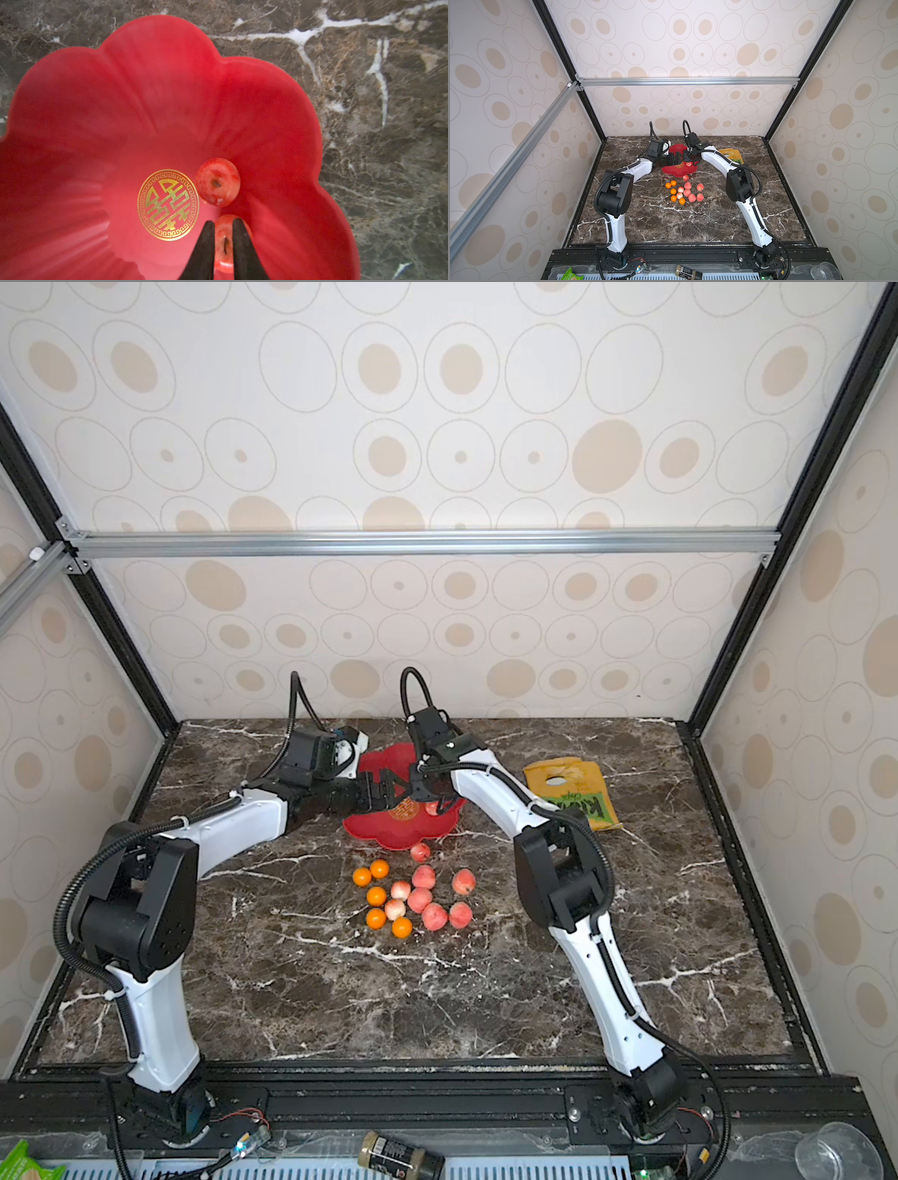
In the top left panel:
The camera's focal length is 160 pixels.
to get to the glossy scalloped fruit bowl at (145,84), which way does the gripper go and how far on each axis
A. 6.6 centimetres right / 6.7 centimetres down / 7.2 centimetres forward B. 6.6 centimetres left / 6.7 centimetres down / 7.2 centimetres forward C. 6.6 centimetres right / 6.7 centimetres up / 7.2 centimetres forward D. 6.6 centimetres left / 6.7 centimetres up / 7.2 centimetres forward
D

